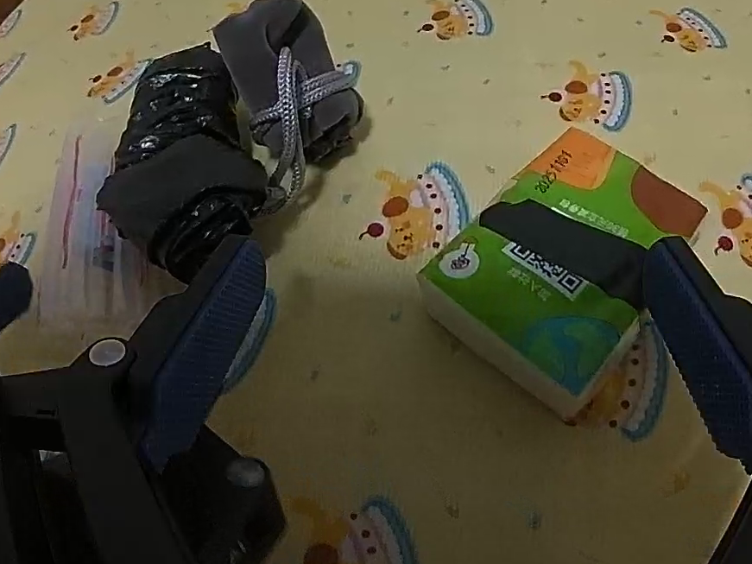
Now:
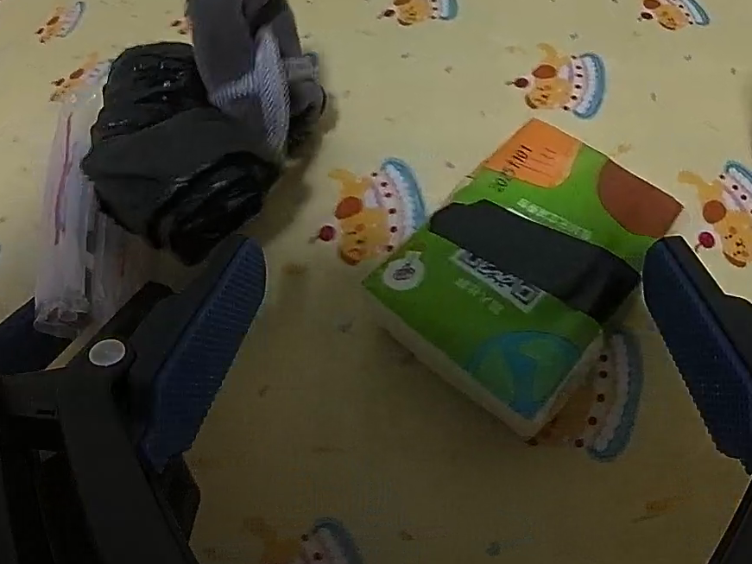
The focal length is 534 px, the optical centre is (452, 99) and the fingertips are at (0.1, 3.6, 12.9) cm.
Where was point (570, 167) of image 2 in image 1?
[606, 171]
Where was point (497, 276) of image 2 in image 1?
[545, 266]
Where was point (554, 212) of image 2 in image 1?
[593, 211]
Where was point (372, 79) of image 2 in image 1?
[414, 89]
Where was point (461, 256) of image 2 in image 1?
[512, 249]
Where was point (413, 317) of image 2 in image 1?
[470, 303]
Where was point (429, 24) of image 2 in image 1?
[466, 39]
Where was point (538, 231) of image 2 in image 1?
[579, 228]
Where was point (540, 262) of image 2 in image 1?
[583, 255]
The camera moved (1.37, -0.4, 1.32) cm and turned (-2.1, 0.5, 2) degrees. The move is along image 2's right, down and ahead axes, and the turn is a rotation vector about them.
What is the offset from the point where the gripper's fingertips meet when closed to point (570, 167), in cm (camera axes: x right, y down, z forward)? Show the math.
In image 1: (606, 171)
Lens distortion: too large to triangulate
Estimated depth ≈ 14.5 cm
Right of the camera = (x - centre x) · depth / focal length = (570 - 452) · 14.5 / 534 = 3.2 cm
Down from the camera = (y - centre y) · depth / focal length = (167 - 99) · 14.5 / 534 = 1.8 cm
Offset = (right, down, depth) - fingertips = (3.2, 1.8, 14.5) - (0.1, 3.6, 12.9) = (3.1, -1.8, 1.6) cm
Would the fingertips close on that exact spot? no
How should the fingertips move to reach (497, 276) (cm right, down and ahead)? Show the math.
In image 1: (545, 266)
Lens distortion: small
Corrected for the turn = (545, 266) rotated by (2.1, -0.5, -2) degrees = (545, 241)
Parallax in x = 545 - 497 = 48 px
Pixels from centre = 545 - 452 = 93 px
Depth = (focal length · move right - pixels from centre · move ahead) / parallax = (534 · 1.37 - 93 · 1.32) / 48 = (731.58 - 122.76) / 48 = 608.82 / 48 = 12.7 cm
Right of the camera ≈ 1.1 cm
Down from the camera ≈ 4.4 cm
Offset = (right, down, depth) - fingertips = (1.1, 4.4, 12.7) - (0.1, 3.6, 12.9) = (1.0, 0.8, -0.2) cm
Would the fingertips close on that exact spot? yes
